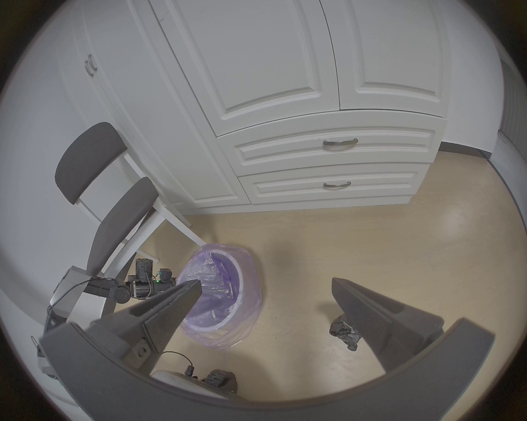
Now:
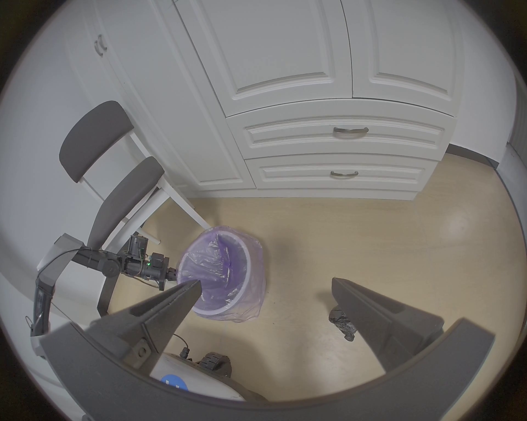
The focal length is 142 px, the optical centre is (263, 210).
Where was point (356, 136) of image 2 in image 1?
[346, 148]
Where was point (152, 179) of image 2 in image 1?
[147, 202]
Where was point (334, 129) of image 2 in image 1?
[324, 142]
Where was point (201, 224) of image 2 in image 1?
[197, 242]
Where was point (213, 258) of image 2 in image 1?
[212, 275]
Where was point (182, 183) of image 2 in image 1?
[177, 201]
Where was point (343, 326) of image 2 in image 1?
[345, 338]
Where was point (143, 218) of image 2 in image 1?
[142, 238]
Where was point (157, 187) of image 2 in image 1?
[153, 209]
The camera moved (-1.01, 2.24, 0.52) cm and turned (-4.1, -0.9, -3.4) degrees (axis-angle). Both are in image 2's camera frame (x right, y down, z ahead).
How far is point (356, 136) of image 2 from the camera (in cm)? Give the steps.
Same point in image 1: (346, 148)
Lens distortion: too large to triangulate
Depth by eye ~ 37.3 cm
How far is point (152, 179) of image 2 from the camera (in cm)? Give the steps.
Same point in image 1: (147, 202)
Lens distortion: too large to triangulate
Depth by eye ~ 33.5 cm
